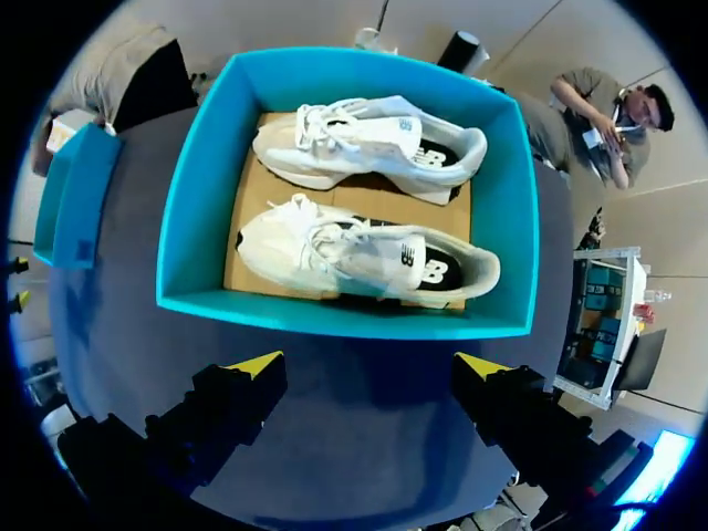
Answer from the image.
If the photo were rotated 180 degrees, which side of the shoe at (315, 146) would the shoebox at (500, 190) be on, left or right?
left
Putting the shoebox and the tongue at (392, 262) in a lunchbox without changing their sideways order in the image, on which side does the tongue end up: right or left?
left
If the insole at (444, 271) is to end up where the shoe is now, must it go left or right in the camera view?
left
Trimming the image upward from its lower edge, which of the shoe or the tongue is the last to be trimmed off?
the shoe
